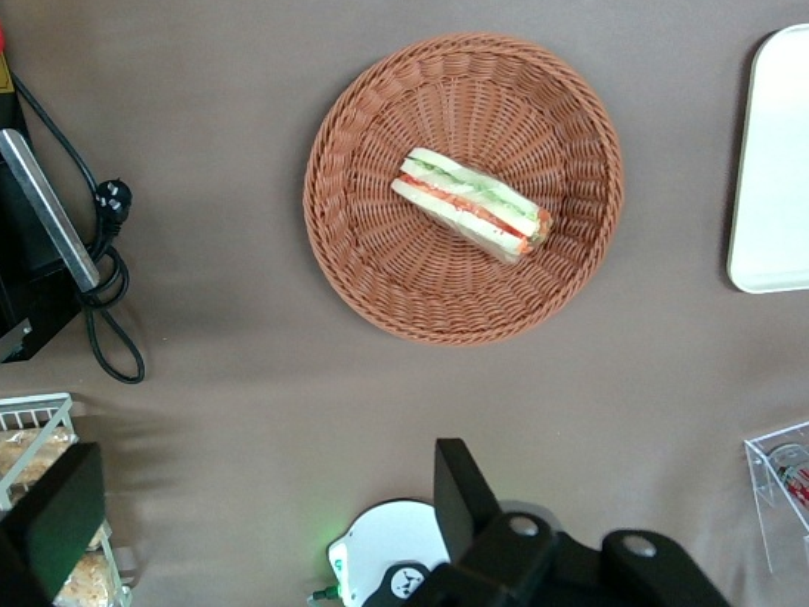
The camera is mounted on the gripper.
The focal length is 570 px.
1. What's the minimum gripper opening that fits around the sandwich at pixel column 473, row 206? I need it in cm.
Roughly 5.5 cm.
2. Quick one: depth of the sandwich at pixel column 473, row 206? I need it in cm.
Roughly 49.2 cm.
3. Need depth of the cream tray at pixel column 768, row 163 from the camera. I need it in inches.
Roughly 22.2 in.
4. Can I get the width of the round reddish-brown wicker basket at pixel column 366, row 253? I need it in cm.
Roughly 29.5 cm.
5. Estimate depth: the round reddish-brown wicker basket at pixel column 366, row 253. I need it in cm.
Roughly 58.8 cm.
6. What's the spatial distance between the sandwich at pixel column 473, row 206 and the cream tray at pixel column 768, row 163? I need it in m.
Roughly 0.323 m.
